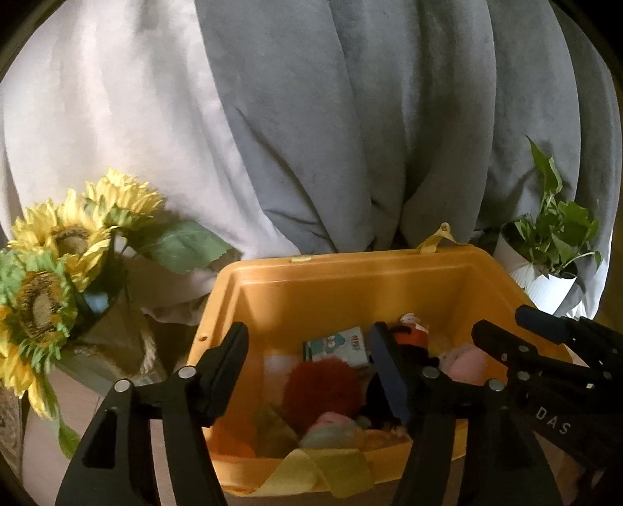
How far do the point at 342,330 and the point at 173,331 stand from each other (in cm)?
27.1

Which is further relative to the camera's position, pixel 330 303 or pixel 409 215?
pixel 409 215

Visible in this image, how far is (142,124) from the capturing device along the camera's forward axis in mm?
168

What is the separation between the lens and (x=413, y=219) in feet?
0.980

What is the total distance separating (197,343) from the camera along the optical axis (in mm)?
148

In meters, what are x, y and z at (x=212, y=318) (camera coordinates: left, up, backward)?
(0.074, -0.041, -0.170)

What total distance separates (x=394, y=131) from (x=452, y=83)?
97mm

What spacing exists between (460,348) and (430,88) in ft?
1.019

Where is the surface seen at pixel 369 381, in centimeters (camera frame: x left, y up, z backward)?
(-6.1, -11.6, -21.3)

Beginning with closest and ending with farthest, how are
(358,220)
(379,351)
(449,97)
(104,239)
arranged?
(379,351) → (104,239) → (449,97) → (358,220)

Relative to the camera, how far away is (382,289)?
238mm

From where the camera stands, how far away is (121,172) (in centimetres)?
20.0

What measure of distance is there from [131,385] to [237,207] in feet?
0.790

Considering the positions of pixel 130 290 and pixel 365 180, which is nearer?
pixel 130 290

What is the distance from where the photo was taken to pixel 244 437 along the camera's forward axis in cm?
15.2

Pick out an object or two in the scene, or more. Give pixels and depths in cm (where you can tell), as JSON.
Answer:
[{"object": "yellow ribbon", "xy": [323, 467], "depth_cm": 7.2}, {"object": "white ribbed pot", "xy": [545, 280]}, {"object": "small printed box", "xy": [337, 346], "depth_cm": 24.8}, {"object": "open yellow plastic bin", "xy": [351, 280], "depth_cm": 23.0}, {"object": "pink plush", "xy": [469, 360], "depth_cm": 17.9}, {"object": "red fuzzy ball", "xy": [321, 385], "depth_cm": 18.6}]

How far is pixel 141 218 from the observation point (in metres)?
0.178

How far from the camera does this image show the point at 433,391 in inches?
2.58
